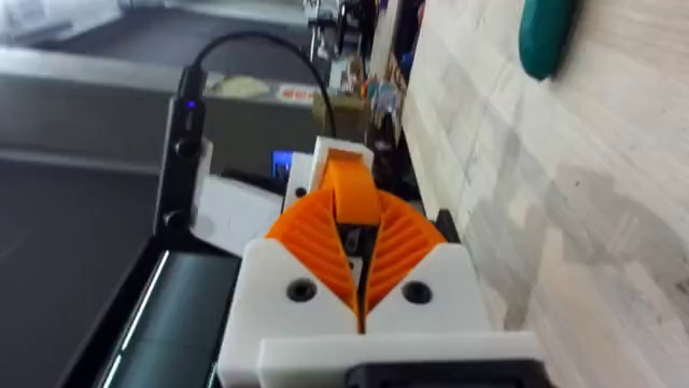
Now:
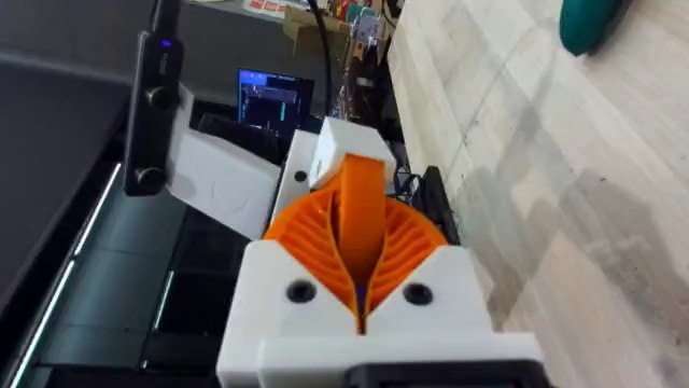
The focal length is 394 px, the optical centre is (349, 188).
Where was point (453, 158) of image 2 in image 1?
[459, 197]
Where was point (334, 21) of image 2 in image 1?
[358, 100]
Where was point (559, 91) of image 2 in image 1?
[534, 114]
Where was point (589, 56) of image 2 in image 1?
[552, 79]
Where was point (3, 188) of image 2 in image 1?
[60, 276]
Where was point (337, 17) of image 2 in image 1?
[361, 97]
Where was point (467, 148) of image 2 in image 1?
[470, 185]
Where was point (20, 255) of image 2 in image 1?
[70, 342]
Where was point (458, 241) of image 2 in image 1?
hidden
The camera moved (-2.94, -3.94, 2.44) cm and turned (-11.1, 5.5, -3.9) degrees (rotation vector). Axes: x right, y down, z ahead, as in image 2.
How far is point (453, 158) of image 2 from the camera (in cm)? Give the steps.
Match in image 1: (459, 197)
Lens distortion: small
With the camera's turn undone = (459, 197) rotated by (11.1, -5.5, 3.9) degrees = (422, 127)
Disparity in x = 422 - 453 = -31 px
Pixels from centre = 422 - 349 = 73 px
Depth = (focal length * move right - pixels from centre * move ahead) / disparity = (394 * (-2.94) - 73 * 2.44) / (-31) = (-1158.36 - 178.12) / (-31) = -1336.48 / (-31) = 43.1 cm
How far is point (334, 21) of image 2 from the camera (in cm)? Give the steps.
Match in image 1: (358, 100)
Lens distortion: small
With the camera's turn undone = (358, 100) rotated by (11.1, -5.5, 3.9) degrees = (328, 14)
Disparity in y = 14 - 21 = -7 px, too small to triangulate
Estimated depth ≈ 205.8 cm
